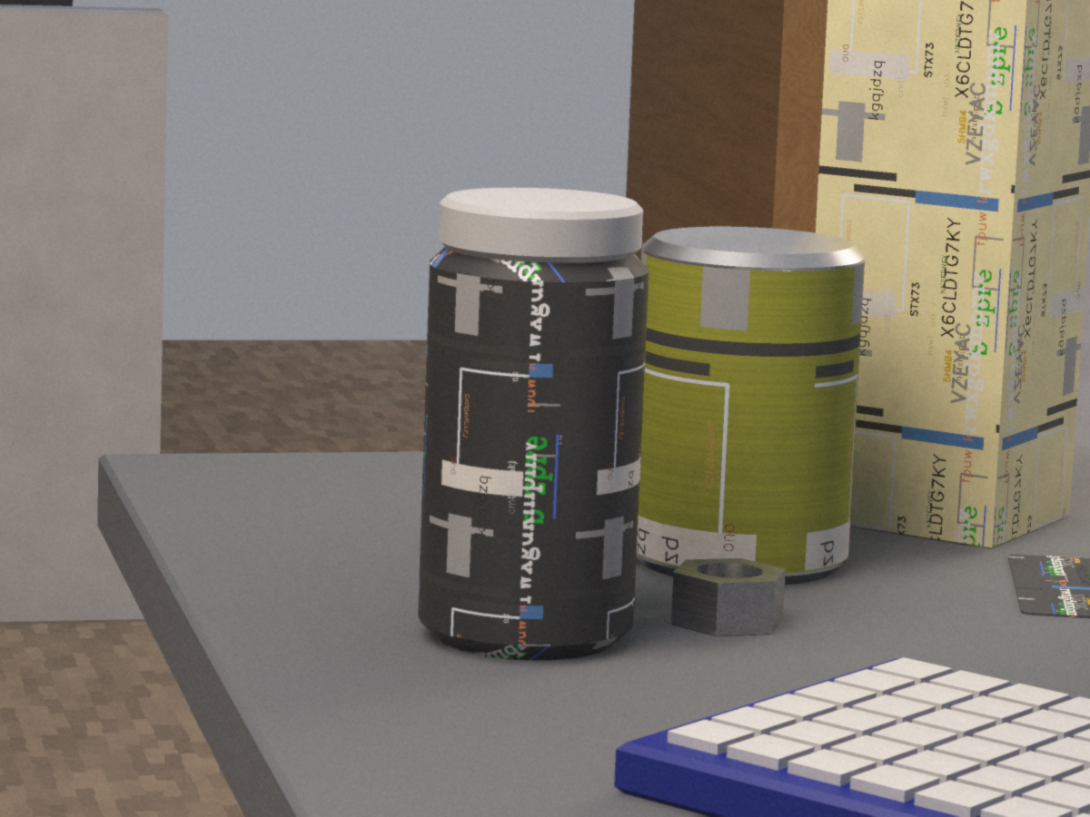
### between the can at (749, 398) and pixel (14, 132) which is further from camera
pixel (14, 132)

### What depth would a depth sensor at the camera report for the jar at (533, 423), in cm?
101.0 centimeters

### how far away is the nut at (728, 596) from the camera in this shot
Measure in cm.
106.5 centimeters

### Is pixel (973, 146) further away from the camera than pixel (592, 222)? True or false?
true

